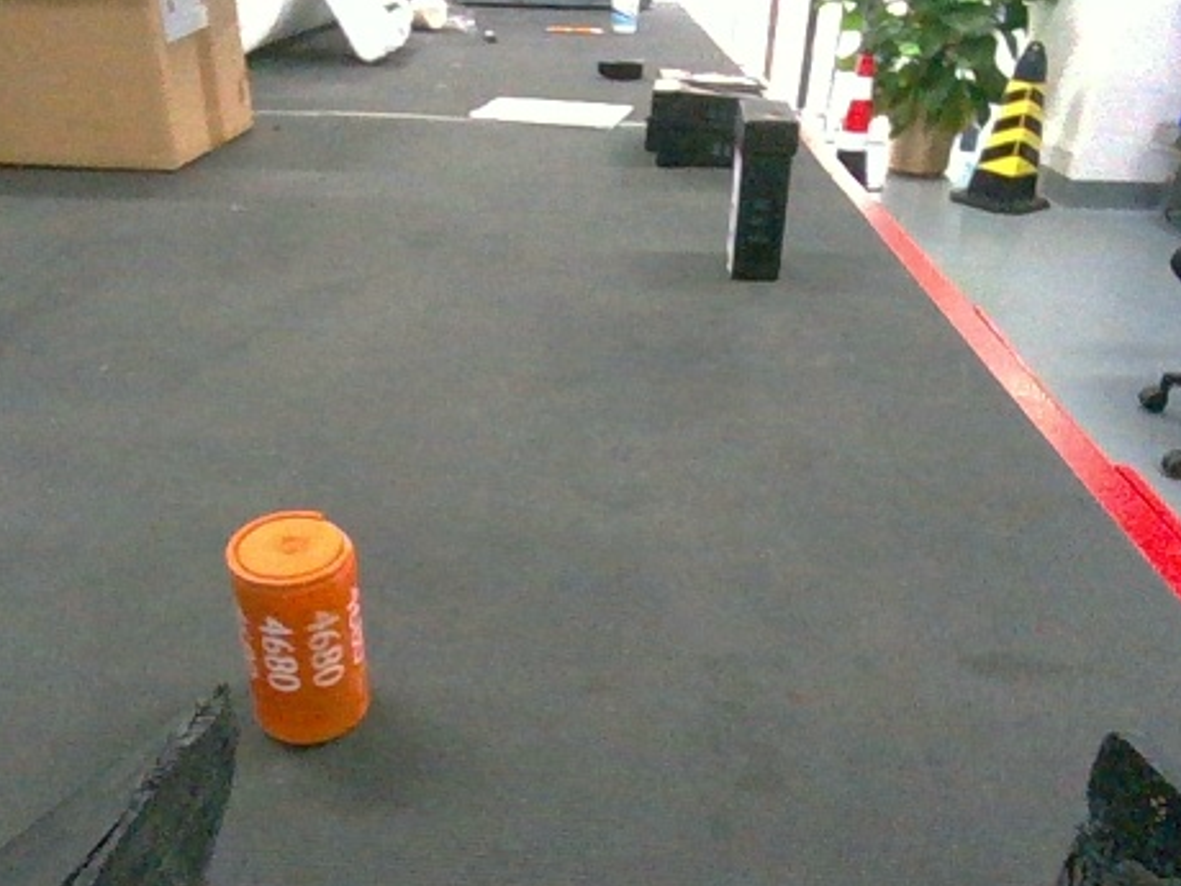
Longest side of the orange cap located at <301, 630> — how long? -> about 0.089 m
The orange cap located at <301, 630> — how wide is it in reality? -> about 0.042 m
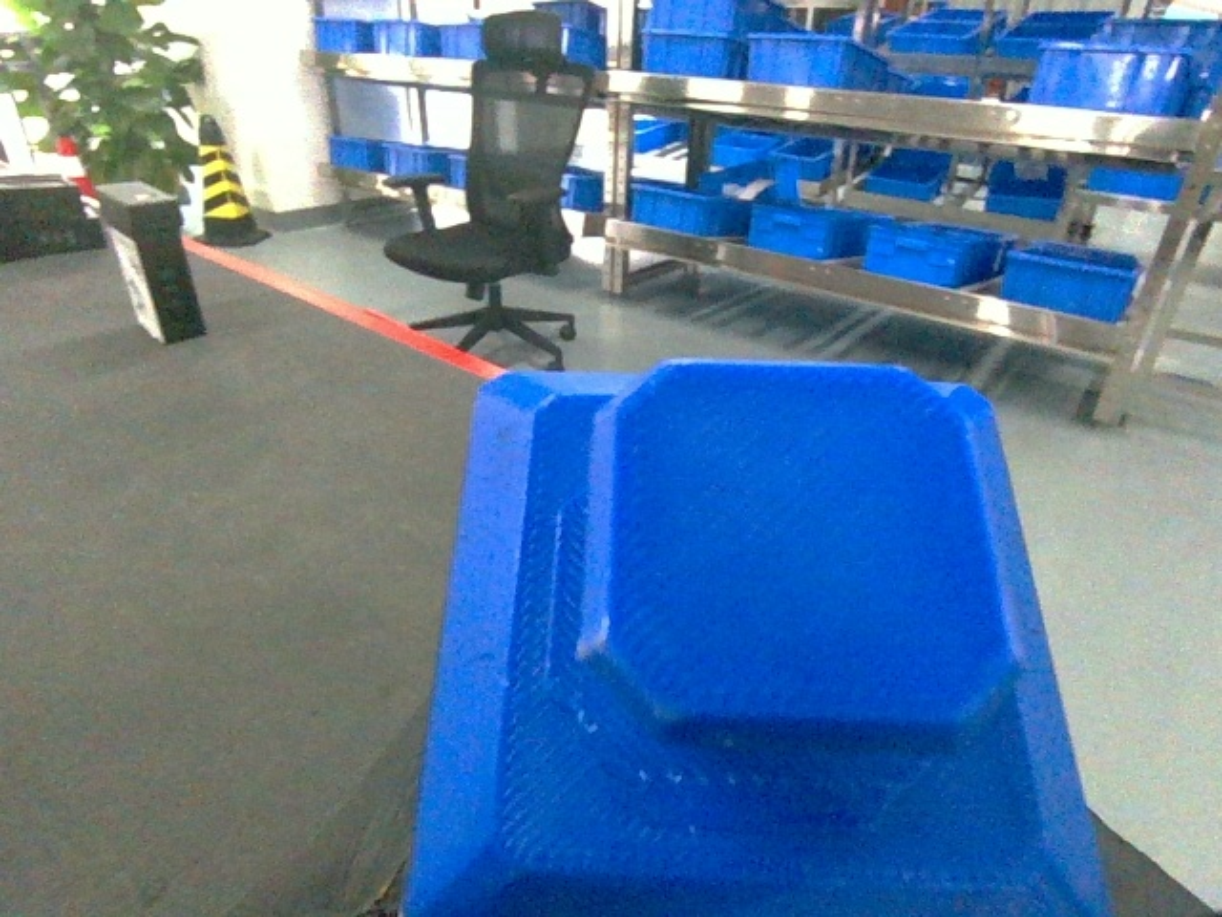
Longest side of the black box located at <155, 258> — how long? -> about 0.153 m
